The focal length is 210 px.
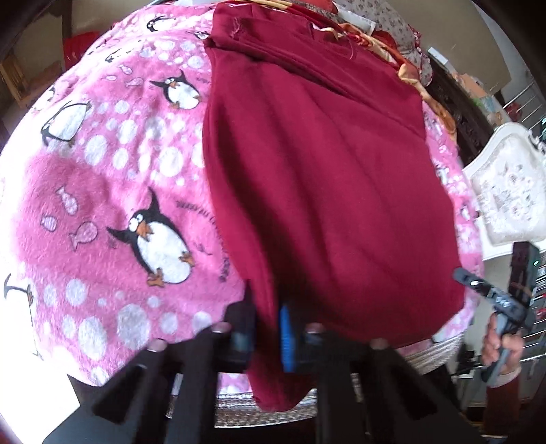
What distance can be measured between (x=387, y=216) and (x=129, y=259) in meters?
0.205

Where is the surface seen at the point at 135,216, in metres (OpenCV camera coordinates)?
(-0.077, -0.010, 0.108)

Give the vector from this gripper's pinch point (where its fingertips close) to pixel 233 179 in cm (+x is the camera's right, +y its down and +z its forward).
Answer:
(-1.9, -7.0, 0.1)

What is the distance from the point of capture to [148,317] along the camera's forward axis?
0.094m

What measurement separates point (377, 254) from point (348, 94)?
219 millimetres

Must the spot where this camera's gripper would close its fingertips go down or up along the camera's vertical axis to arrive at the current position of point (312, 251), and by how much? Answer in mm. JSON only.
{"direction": "up", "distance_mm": 23}

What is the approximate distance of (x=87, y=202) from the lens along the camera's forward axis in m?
0.093

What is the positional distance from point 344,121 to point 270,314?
8.65 inches

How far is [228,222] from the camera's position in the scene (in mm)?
119

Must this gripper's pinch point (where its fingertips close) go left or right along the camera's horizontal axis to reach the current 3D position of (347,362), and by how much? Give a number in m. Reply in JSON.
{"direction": "right", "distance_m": 0.029}

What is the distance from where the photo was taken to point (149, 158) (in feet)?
0.400

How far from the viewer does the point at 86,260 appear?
85mm

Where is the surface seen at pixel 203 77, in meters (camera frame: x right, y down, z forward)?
(-0.060, -0.156, 0.161)

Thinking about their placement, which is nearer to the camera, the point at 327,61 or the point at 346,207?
the point at 346,207

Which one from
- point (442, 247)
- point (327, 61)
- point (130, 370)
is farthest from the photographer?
point (327, 61)

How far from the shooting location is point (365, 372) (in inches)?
2.37

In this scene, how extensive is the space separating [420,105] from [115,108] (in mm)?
471

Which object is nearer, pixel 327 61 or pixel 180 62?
pixel 180 62

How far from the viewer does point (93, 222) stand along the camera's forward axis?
0.306ft

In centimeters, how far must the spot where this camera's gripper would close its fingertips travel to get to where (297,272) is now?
2.4

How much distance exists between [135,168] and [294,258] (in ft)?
0.400

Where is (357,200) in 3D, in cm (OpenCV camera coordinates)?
(7.8, -2.7, 16.0)

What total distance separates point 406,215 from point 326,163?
110 millimetres

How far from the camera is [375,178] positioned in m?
0.186

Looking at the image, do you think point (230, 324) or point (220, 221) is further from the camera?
point (220, 221)

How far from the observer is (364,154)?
19.2 centimetres

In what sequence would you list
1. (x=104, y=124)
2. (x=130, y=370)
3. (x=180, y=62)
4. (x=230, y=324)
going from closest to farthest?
(x=130, y=370)
(x=230, y=324)
(x=104, y=124)
(x=180, y=62)
